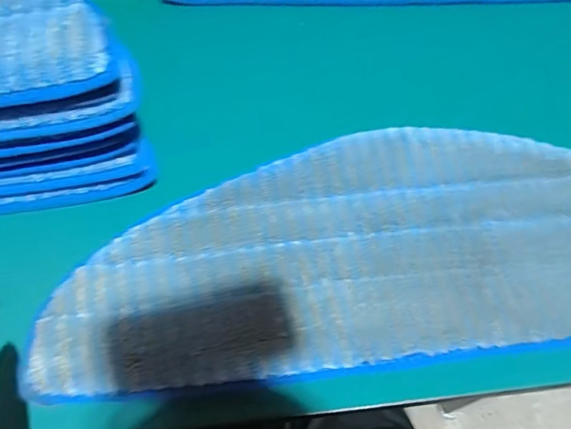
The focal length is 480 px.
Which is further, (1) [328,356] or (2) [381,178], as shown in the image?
(2) [381,178]

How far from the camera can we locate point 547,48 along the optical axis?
0.599 meters

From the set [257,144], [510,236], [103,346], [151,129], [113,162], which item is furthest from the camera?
[257,144]

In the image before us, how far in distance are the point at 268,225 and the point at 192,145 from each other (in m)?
0.380

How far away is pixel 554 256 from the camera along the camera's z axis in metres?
0.319

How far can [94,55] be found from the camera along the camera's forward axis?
0.293 meters

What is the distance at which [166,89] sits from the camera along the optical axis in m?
0.621

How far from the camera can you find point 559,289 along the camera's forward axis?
308mm

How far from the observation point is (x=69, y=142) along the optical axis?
0.334 m

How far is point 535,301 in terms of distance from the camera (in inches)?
12.00

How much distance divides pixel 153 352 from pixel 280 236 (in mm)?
108

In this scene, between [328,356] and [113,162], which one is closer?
[328,356]

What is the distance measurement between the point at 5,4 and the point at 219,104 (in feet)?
1.195

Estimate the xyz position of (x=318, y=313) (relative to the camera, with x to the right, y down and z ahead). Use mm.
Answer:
(21, 62, 298)

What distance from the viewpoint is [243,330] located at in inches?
11.55

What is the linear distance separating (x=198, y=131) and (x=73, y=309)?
0.409m

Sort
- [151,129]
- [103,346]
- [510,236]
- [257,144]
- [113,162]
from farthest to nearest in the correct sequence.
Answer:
[257,144]
[151,129]
[113,162]
[510,236]
[103,346]

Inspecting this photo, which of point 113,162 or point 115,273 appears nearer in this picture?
point 115,273

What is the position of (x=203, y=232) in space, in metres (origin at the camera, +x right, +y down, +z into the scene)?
(-0.055, 0.013, 0.322)

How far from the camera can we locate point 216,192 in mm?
336

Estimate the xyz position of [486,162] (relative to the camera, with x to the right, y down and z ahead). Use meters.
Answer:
(0.150, -0.038, 0.350)

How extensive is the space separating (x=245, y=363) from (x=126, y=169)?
0.180 m

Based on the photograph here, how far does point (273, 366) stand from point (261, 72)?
482 millimetres
